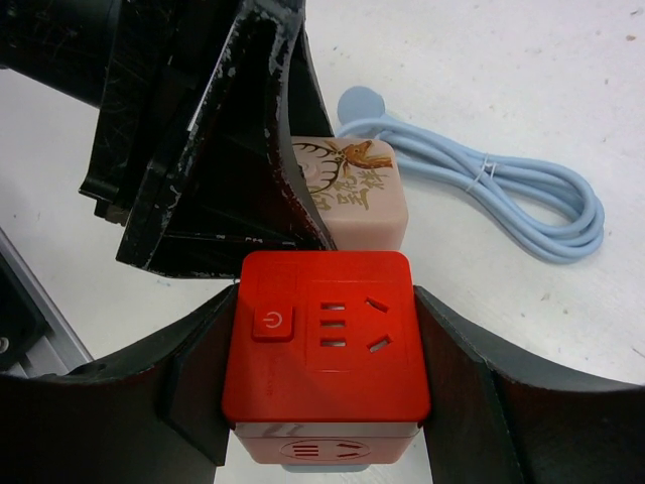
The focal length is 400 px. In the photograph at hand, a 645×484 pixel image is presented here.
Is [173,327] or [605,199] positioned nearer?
[173,327]

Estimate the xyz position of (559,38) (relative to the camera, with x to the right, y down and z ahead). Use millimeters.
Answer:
(194, -178, 332)

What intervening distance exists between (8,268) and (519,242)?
1.448 feet

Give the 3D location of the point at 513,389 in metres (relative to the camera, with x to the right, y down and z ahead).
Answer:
(0.031, 0.024, 0.066)

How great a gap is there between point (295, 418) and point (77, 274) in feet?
1.095

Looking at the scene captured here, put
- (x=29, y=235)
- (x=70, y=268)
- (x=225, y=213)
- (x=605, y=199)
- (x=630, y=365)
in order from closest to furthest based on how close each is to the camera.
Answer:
(x=225, y=213)
(x=630, y=365)
(x=605, y=199)
(x=70, y=268)
(x=29, y=235)

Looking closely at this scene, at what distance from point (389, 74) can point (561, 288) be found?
0.230 meters

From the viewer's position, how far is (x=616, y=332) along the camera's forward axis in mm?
254

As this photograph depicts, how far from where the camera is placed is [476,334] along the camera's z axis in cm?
9.7

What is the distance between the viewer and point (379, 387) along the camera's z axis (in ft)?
0.364

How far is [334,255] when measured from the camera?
138mm

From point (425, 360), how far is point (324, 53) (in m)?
0.341

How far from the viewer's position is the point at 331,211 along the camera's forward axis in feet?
0.497

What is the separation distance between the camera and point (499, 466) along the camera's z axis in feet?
0.239

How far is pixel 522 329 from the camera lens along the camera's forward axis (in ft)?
0.875

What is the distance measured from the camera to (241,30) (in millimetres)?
78

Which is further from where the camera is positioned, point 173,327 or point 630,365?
point 630,365
